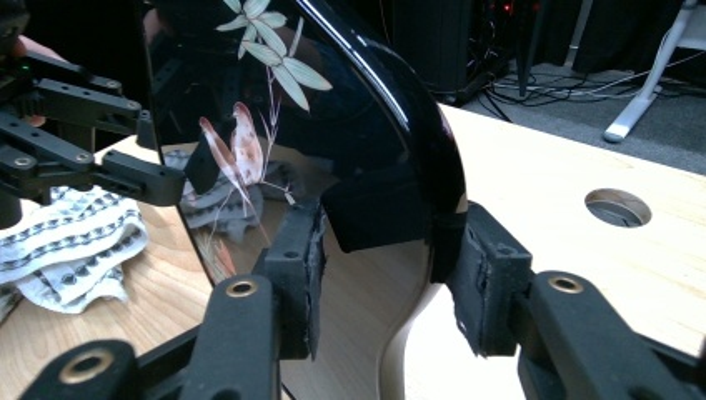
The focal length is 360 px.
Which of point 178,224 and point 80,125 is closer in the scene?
point 80,125

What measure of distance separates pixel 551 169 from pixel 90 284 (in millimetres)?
431

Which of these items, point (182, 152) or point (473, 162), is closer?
point (182, 152)

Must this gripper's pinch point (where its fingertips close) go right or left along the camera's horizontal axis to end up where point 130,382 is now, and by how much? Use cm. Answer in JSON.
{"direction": "left", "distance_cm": 4.2}

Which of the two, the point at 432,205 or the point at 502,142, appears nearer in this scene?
the point at 432,205

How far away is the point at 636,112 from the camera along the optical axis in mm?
1463

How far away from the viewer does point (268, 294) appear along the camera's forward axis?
6.6 cm

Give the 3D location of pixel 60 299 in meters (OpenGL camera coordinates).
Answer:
(-0.234, -0.080, -0.288)

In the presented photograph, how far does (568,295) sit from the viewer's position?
6.4 cm

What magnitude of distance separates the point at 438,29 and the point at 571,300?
5.118ft

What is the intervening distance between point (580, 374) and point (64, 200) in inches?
16.12

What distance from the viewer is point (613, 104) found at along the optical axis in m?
1.576

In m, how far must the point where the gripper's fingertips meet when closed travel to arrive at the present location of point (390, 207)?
0.024

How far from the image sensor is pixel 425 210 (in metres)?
0.083

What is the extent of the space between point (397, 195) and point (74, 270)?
1.060 ft

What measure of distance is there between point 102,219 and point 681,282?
467mm

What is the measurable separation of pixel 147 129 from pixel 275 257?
0.180 metres

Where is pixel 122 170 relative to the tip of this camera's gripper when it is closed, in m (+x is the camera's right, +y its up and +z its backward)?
(-0.129, 0.022, -0.076)

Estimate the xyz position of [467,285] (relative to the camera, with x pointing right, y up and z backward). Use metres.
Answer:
(0.026, -0.020, -0.083)

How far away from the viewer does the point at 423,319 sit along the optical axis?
25.8 cm

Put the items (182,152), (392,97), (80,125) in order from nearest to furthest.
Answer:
1. (392,97)
2. (182,152)
3. (80,125)

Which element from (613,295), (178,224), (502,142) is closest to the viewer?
(613,295)

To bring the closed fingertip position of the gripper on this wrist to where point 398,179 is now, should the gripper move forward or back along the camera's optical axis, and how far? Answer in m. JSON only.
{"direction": "back", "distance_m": 0.028}

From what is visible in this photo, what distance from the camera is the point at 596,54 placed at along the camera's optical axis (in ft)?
5.586

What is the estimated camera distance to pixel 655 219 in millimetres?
302

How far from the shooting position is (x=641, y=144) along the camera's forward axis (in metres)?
1.369

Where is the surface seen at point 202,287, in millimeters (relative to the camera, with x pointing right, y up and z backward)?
(-124, -72, -298)
